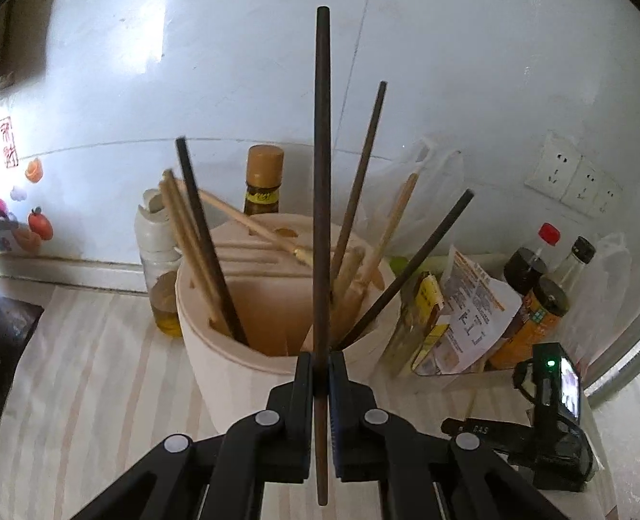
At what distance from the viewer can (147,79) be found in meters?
0.214

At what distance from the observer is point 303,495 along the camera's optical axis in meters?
0.221

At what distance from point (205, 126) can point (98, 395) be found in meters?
0.325

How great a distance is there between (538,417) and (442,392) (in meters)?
0.193

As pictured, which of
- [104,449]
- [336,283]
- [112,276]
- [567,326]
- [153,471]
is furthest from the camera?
[112,276]

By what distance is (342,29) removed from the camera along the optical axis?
0.673 feet

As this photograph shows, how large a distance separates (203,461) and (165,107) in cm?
30.1

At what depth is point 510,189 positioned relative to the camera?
31.5 cm

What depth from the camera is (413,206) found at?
321mm

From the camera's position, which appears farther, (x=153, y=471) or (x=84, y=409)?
(x=84, y=409)

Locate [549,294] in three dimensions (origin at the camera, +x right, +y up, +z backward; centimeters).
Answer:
(28.3, -3.6, -28.0)

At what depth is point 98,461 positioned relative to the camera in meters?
0.187

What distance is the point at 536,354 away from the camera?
0.637ft

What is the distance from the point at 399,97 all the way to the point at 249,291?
0.229 meters

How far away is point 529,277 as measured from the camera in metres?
0.321

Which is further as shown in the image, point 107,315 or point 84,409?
point 107,315

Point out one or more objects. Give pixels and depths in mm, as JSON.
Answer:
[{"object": "brown-capped bottle", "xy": [263, 183], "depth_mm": 247}, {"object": "dark chopstick", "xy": [323, 173], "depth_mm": 98}, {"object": "oil bottle", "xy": [162, 283], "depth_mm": 289}, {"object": "cream utensil holder", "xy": [244, 375], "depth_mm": 130}]

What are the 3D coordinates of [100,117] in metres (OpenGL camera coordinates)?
(-0.237, 0.162, -0.227)
